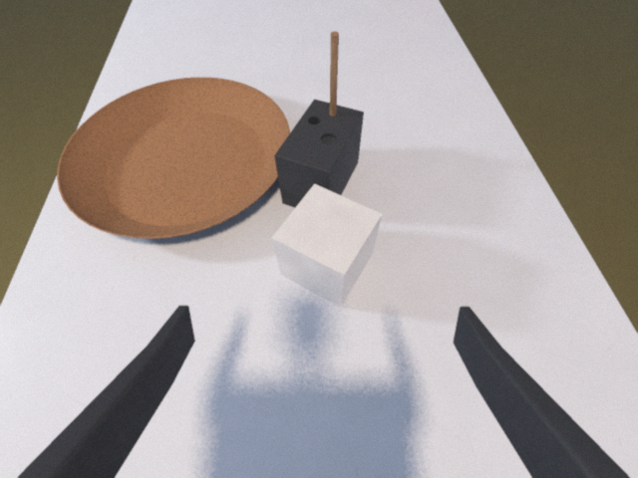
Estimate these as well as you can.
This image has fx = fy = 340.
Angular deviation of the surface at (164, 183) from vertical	90°
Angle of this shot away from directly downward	33°
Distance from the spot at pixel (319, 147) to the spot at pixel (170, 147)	7 in
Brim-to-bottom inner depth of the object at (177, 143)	1 in
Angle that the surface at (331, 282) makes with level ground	90°
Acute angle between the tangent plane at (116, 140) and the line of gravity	56°
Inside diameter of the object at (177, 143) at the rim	9 in
